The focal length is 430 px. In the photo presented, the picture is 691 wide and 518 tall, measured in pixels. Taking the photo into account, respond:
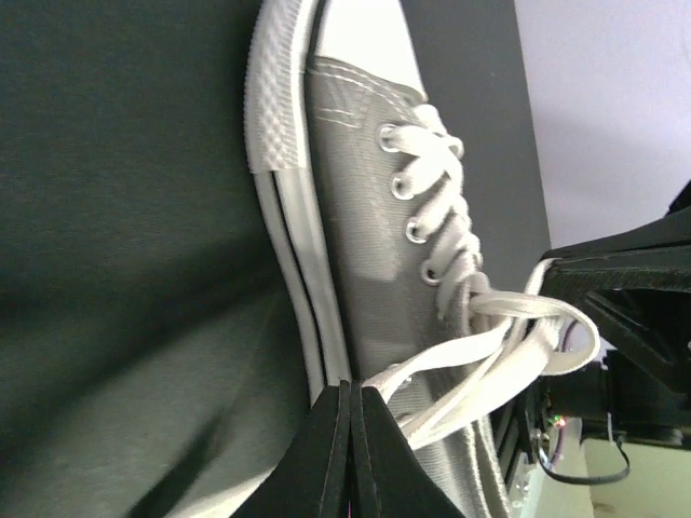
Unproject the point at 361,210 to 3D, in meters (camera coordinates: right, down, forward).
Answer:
(0.005, -0.016, 0.135)

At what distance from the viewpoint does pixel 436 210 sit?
14.3 cm

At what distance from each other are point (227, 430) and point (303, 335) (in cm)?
4.4

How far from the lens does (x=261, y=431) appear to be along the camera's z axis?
0.141m

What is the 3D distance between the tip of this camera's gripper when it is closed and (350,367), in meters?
0.051

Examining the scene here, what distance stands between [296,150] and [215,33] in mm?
49

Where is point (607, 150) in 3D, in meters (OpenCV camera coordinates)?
(0.391, -0.167, 0.628)

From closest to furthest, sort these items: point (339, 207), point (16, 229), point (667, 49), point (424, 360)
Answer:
point (16, 229) → point (424, 360) → point (339, 207) → point (667, 49)

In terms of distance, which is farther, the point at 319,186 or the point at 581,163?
the point at 581,163

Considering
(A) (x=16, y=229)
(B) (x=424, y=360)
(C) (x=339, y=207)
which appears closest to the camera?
(A) (x=16, y=229)

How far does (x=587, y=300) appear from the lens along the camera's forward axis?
16.1cm

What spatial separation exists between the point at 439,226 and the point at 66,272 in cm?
10.9

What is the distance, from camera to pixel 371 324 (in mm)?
138

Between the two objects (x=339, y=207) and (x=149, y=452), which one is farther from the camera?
(x=339, y=207)

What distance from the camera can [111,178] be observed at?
0.352ft

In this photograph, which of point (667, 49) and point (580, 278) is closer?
point (580, 278)

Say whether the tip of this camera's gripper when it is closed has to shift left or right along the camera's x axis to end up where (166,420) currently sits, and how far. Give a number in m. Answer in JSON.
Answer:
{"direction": "left", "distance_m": 0.049}

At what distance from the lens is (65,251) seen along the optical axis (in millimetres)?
97

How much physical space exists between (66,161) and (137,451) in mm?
73

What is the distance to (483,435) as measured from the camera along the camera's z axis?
0.491 ft

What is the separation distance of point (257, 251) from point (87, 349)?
62mm

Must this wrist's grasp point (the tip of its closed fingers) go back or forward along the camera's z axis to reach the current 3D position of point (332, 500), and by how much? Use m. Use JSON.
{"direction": "back", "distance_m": 0.042}

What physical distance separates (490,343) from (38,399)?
0.378ft

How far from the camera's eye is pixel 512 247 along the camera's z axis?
45.5 cm

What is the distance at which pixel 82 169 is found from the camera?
0.102 meters

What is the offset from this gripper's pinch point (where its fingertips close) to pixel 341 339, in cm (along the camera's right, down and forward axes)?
(-0.2, -0.6, 5.1)

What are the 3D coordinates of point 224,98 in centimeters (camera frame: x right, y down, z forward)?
(-4.1, -5.4, 14.0)
